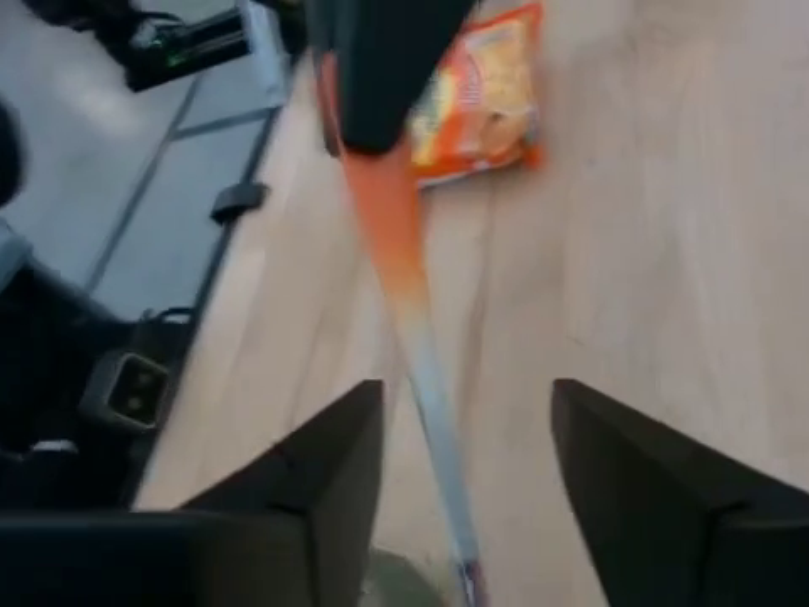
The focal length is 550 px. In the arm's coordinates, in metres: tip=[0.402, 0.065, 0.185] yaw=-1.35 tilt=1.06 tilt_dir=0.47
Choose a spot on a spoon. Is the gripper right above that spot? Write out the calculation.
Spoon: pixel (403, 287)
Where the gripper would land: (602, 568)
Gap right in the picture ≈ -0.006 m
Gap up in the picture ≈ 0.019 m
Picture right, in the arm's axes = (cos(yaw), sin(yaw)) = (cos(-1.35), sin(-1.35)) = (0.219, -0.976)
Picture up, in the arm's axes = (-sin(yaw), cos(yaw)) = (0.976, 0.219)
Move = gap right × picture right + gap up × picture up = -0.006 × (0.219, -0.976) + 0.019 × (0.976, 0.219) = (0.017, 0.010) m
New position = tip + move = (0.402, 0.065) + (0.017, 0.010) = (0.419, 0.075) m
Length of the move = √(0.017² + 0.010²) = 0.01972 m
Lined up (within 0.02 m)? 0.01972 < 0.02, so yes
